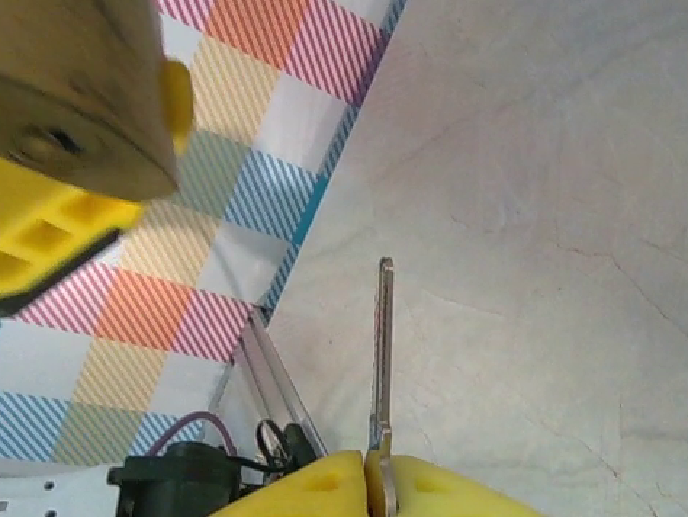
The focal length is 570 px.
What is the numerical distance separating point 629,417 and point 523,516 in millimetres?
206

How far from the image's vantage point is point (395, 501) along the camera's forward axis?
0.241ft

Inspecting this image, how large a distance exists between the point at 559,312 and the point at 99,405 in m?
0.573

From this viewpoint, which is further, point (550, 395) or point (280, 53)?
point (280, 53)

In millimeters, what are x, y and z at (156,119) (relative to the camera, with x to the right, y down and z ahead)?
(-31, -23, 96)

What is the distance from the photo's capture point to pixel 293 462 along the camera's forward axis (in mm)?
473

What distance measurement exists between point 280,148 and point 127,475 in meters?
0.389

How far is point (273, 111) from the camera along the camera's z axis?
2.051 feet

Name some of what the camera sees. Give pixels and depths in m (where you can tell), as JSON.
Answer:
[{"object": "key", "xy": [382, 357]}, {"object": "padlock", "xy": [34, 53], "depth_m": 0.073}]

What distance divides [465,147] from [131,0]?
1.110 feet

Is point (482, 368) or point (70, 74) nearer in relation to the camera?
point (70, 74)

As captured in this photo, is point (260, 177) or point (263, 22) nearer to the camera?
point (263, 22)

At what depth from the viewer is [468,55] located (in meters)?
0.441

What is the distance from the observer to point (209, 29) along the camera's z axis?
576 mm

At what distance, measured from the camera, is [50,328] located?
2.053 ft

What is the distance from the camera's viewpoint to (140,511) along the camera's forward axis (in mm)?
352

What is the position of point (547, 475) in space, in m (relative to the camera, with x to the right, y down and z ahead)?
(0.100, 0.106, 0.271)

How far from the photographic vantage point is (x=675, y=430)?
22.5cm
